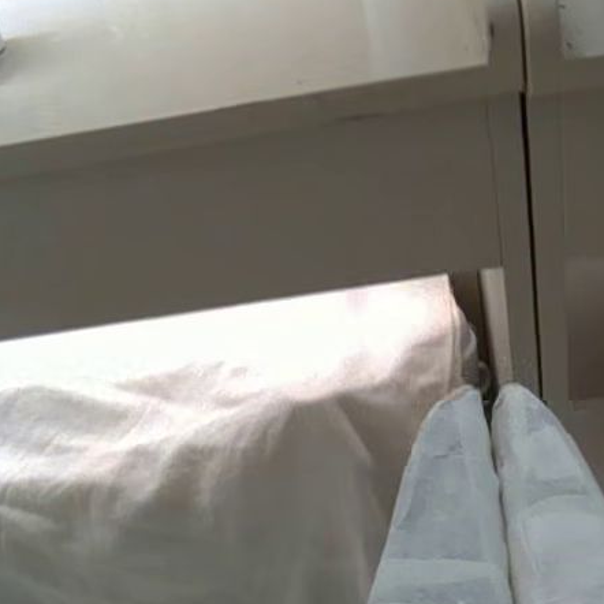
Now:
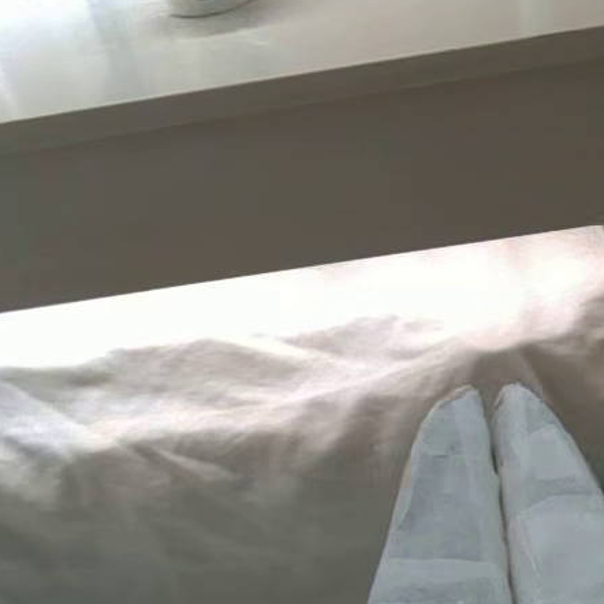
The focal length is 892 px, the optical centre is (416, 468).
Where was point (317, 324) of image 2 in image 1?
[148, 369]
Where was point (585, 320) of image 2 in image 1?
[407, 367]
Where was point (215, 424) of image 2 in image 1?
[38, 472]
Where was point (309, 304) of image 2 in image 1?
[143, 347]
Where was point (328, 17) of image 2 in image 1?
[51, 78]
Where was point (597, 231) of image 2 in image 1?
[438, 271]
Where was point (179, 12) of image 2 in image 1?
out of view
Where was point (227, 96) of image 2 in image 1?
out of view
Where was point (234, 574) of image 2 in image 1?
out of view
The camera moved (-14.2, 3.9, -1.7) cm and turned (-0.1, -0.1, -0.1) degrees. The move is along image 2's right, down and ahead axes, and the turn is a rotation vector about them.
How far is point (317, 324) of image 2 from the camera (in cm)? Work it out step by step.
In image 1: (148, 369)
Lens distortion: small
Without the rotation = (148, 369) rotated by (0.1, 0.1, 0.1) degrees = (150, 367)
Parallax in x = 150 - 317 = -167 px
Pixels from centre = 150 - 416 = -266 px
Depth = (focal length * move right - pixels from centre * move ahead) / parallax = (892 * (-14.2) - (-266) * (-1.7)) / (-167) = (-12666.4 - 452.2) / (-167) = -13118.6 / (-167) = 78.6 cm
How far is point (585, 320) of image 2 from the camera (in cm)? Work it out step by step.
In image 1: (407, 367)
Lens distortion: small
Without the rotation = (407, 367) rotated by (0.1, 0.1, 0.1) degrees = (409, 365)
Parallax in x = 409 - 585 = -176 px
Pixels from centre = 409 - 416 = -7 px
Depth = (focal length * move right - pixels from centre * move ahead) / parallax = (892 * (-14.2) - (-7) * (-1.7)) / (-176) = (-12666.4 - 11.9) / (-176) = -12678.3 / (-176) = 72.0 cm
